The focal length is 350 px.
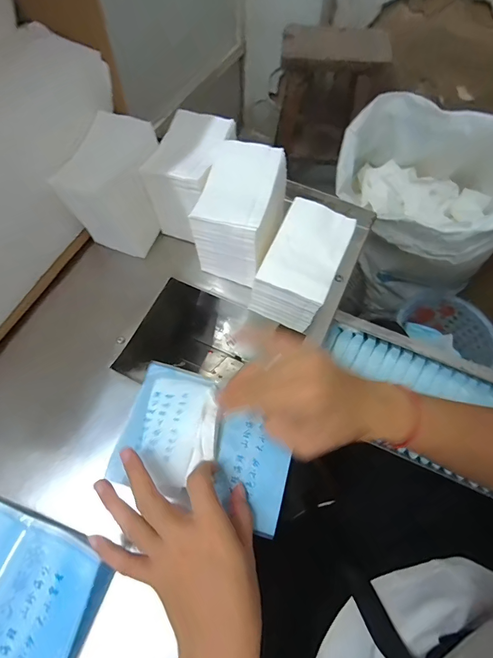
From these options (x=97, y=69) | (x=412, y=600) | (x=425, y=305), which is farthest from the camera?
(x=425, y=305)

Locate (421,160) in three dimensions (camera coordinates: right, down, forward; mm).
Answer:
(417, -400, 825)

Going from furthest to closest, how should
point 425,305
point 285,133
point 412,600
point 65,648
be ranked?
point 285,133 → point 425,305 → point 412,600 → point 65,648

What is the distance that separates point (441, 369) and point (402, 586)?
0.227 metres

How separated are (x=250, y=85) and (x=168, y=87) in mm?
366

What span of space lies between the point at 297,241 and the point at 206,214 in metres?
0.092

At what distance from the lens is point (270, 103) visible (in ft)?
4.730

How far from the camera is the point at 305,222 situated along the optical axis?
34.6 cm

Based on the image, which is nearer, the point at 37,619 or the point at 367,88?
the point at 37,619

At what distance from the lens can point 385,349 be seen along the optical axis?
41.4 cm

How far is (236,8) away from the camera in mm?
1218

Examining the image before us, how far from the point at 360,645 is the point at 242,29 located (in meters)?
1.668

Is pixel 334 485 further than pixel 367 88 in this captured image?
No

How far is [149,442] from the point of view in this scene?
12.56 inches

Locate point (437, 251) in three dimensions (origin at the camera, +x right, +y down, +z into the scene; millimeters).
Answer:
(346, -140, 631)

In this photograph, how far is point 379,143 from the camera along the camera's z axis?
841 millimetres

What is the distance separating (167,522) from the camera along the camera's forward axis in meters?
0.258

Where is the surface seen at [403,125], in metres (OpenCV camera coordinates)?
(0.345, -0.445, 0.761)

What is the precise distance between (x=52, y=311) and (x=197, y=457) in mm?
223

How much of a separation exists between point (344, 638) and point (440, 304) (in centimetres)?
85.9

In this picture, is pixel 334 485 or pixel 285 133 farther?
pixel 285 133

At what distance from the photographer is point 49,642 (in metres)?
0.258

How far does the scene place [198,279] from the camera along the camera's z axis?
1.353ft
